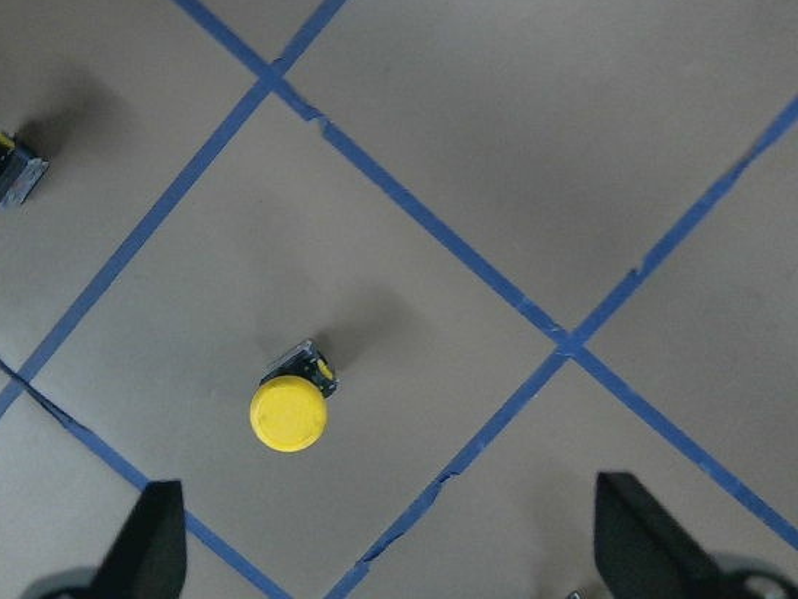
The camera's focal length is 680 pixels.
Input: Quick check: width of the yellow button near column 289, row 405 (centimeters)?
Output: Around 3.8 cm across.
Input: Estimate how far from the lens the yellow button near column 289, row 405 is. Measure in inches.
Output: I'd say 13.3 in.
